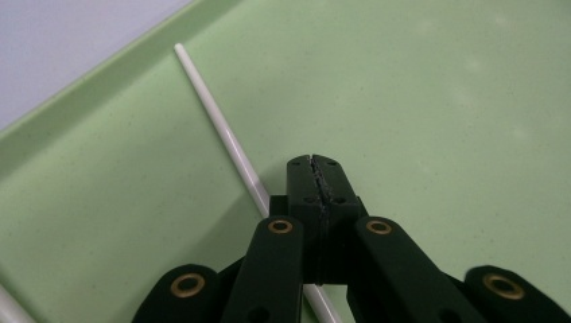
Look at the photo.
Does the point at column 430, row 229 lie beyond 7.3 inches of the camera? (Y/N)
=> N.
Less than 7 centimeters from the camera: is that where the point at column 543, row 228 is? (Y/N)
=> N.
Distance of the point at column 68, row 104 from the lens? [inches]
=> 4.4 inches.
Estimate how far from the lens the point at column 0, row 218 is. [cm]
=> 10.1 centimeters.
